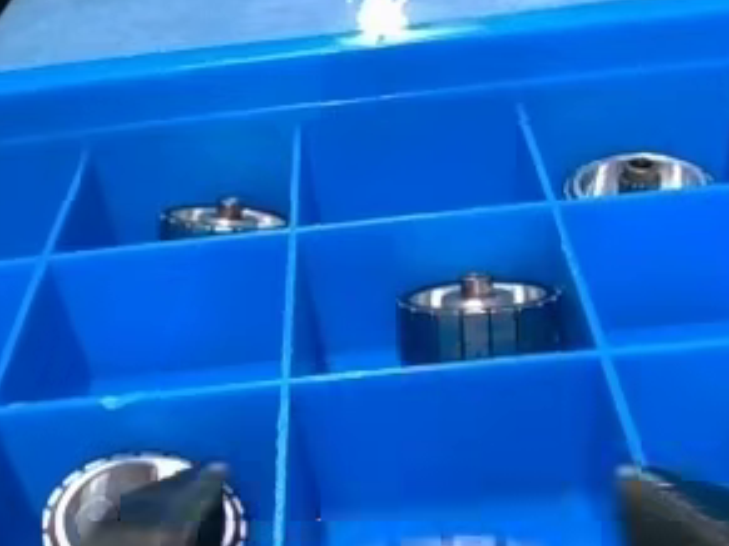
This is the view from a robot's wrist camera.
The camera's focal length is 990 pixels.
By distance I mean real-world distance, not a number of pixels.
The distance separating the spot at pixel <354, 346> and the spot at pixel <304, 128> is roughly six centimetres.
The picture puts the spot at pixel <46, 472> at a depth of seventeen centimetres.
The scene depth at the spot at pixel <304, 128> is twenty-three centimetres.
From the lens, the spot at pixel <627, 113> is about twenty-three centimetres away.
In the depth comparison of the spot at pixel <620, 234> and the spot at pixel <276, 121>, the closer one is the spot at pixel <620, 234>.
